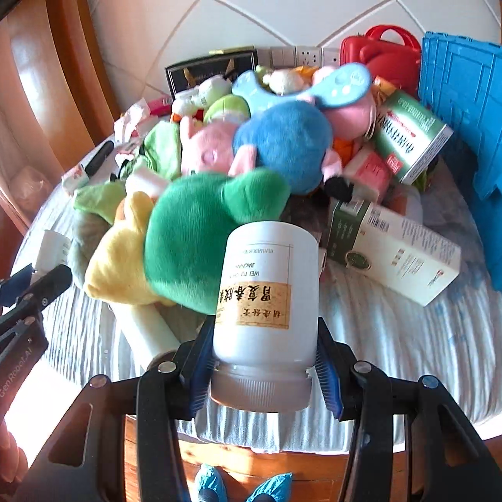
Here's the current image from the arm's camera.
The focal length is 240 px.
What's the minimum gripper opening that fits around the white bottle at (268,304)?
A. 9.0cm
B. 4.2cm
-> B. 4.2cm
